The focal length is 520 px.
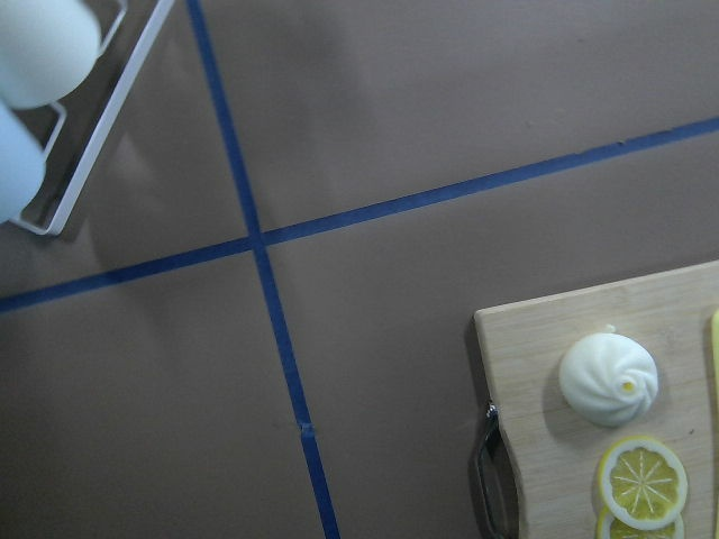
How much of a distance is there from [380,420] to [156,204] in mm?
219

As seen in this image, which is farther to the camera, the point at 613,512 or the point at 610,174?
the point at 610,174

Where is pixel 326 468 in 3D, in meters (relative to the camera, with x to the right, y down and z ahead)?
(-0.023, 0.138, 0.365)

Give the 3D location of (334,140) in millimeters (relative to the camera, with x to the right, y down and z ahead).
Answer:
(-18, -93, 371)

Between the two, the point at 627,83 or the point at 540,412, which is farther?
the point at 627,83

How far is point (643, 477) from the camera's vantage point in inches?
13.56

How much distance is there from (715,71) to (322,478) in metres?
0.405

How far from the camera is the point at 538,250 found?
14.59 inches

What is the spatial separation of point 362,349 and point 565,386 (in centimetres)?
13.6

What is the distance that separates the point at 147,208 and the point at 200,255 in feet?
0.165

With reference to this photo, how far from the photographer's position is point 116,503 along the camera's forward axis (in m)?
0.364

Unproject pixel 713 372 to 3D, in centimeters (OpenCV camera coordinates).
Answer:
(24.0, 6.8, 35.2)

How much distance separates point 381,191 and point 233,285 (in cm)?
12.4

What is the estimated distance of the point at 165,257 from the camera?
0.369 metres

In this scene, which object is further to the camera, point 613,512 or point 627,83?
point 627,83

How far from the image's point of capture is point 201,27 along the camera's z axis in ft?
1.222

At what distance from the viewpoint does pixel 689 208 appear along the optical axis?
0.372 meters

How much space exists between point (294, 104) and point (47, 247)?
7.95 inches

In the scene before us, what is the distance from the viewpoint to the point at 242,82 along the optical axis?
0.372m

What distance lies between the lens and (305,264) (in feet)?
1.212

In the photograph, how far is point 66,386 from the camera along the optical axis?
36.6 cm
